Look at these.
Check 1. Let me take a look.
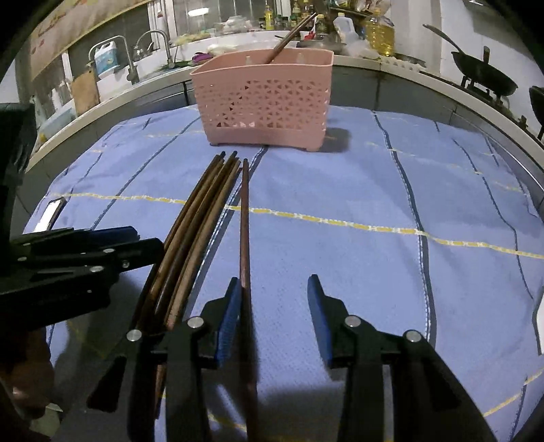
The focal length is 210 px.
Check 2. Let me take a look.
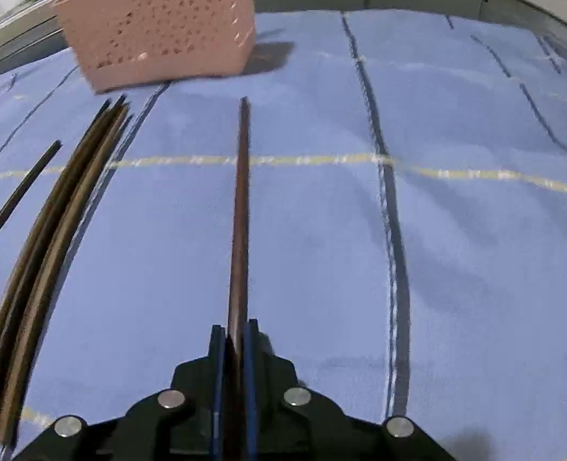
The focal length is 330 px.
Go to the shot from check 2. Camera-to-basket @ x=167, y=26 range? 210 millimeters
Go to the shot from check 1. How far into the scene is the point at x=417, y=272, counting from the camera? 126 millimeters
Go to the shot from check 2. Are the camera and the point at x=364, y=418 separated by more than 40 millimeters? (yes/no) yes
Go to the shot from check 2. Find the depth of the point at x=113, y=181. 183 millimeters
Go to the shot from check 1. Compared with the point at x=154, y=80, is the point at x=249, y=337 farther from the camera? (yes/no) no
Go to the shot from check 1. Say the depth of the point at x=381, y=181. 186 millimeters
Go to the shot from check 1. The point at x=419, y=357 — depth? 51 millimeters
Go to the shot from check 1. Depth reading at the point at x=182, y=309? 123 millimeters
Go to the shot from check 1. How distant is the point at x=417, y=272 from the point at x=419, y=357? 92 millimeters
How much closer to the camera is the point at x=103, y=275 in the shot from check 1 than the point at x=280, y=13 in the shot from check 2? 312 millimeters
